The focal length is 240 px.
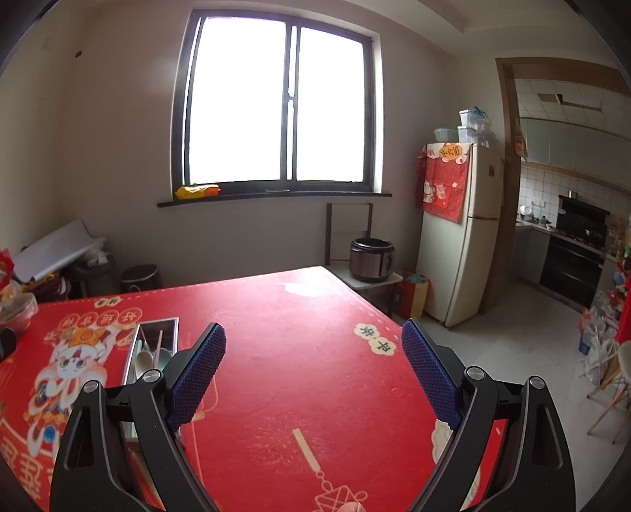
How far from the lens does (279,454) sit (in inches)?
8.89

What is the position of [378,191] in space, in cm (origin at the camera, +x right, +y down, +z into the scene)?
(50.2, -53.1, 173.2)

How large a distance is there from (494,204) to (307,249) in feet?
4.69

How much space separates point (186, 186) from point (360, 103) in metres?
1.39

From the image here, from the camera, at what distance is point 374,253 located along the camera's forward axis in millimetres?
1332

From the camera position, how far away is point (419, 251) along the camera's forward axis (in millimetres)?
1850

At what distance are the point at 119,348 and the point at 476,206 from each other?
6.023 feet

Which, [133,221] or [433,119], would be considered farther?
[433,119]

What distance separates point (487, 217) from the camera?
4.555 feet

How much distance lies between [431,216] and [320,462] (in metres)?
1.80

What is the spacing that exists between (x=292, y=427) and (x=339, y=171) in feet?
5.50

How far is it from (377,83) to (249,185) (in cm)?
128.1

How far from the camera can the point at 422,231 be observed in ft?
5.89

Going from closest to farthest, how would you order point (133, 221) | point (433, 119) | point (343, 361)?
point (343, 361) < point (133, 221) < point (433, 119)

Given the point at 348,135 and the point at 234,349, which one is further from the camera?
the point at 348,135

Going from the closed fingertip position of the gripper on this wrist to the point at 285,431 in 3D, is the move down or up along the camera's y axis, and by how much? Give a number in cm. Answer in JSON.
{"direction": "down", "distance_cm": 18.4}

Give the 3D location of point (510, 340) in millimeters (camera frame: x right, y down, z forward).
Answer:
(1583, 629, 1380)

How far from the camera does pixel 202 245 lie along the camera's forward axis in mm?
1296

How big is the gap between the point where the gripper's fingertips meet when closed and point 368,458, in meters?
0.23

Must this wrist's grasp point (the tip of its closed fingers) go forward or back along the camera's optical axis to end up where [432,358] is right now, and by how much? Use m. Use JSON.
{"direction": "back", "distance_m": 0.048}

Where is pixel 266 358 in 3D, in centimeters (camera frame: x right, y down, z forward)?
(-7.8, 16.9, 40.0)

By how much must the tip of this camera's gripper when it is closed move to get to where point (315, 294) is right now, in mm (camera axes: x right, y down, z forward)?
(11, 49, 504)

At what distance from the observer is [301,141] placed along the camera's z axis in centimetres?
148.2

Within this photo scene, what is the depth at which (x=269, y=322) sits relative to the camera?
0.51 meters

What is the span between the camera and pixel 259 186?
56.43 inches

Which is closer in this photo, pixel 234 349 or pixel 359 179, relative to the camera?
pixel 234 349

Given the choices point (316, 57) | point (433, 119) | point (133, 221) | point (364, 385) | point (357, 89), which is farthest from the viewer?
point (433, 119)
